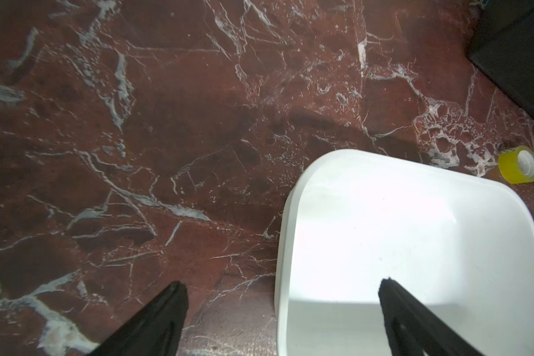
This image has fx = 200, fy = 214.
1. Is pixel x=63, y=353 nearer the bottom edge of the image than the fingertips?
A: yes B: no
A: yes
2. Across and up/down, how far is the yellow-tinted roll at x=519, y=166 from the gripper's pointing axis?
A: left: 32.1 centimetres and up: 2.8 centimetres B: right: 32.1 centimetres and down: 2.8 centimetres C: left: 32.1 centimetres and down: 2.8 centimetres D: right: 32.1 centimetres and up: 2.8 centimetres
B: right: 32.1 centimetres and down: 2.8 centimetres
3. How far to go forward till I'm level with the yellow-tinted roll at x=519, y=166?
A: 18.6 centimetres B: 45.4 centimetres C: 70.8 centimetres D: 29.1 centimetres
A: 18.6 centimetres
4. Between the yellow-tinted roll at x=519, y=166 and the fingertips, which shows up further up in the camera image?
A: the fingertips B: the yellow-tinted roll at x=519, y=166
B: the yellow-tinted roll at x=519, y=166
